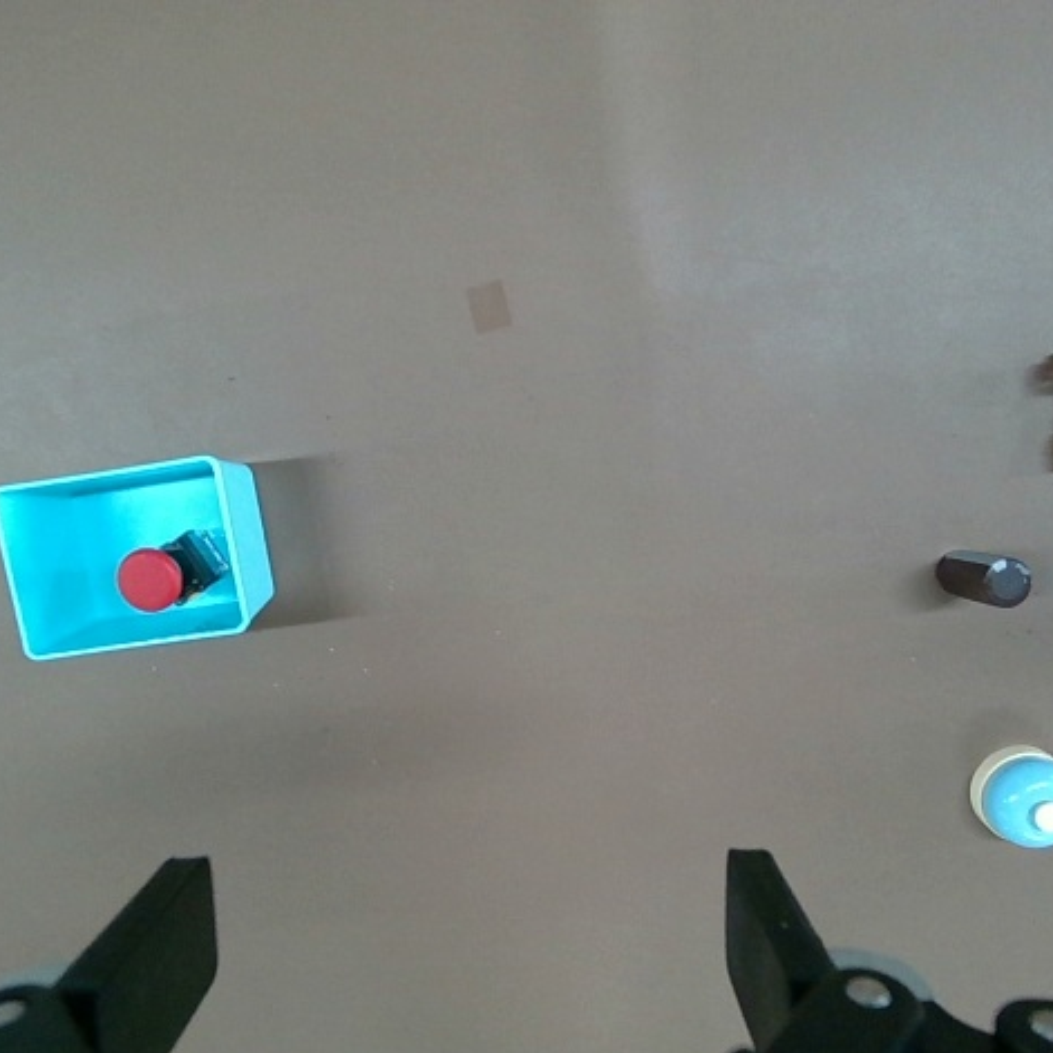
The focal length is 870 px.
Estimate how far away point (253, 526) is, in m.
0.561
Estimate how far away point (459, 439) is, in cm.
56.8
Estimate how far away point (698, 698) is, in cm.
58.5
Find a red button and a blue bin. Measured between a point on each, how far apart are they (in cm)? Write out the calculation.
Red button: pixel (148, 580), depth ≈ 51.0 cm
Blue bin: pixel (68, 530), depth ≈ 57.8 cm
Offset in the image plane ≈ 9.0 cm
Depth offset = 57.8 - 51.0 = 6.8 cm
Straight-line distance = √(offset in the image plane² + depth offset²) = √(9.0² + 6.8²) = 11.3 cm
